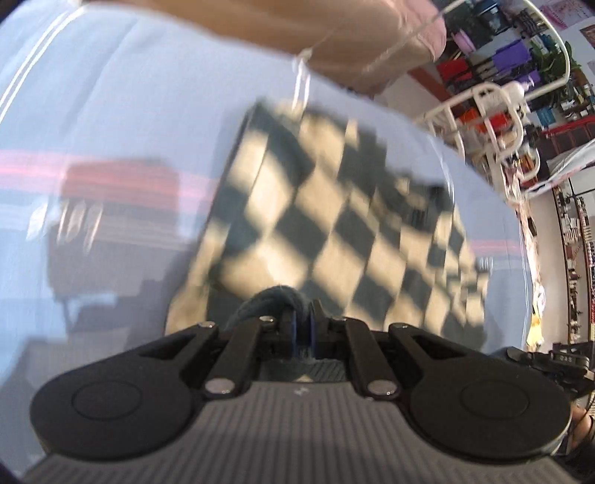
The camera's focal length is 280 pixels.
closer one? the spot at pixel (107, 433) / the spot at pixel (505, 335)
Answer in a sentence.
Of the two, the spot at pixel (107, 433) and the spot at pixel (505, 335), the one nearest the camera is the spot at pixel (107, 433).
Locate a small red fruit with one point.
This photo doesn't show any small red fruit.
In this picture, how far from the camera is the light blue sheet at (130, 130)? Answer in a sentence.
From the viewpoint of this photo, the light blue sheet at (130, 130) is 15.8 centimeters away.
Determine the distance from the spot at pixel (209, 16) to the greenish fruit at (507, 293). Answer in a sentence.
There isn't a greenish fruit in this view.
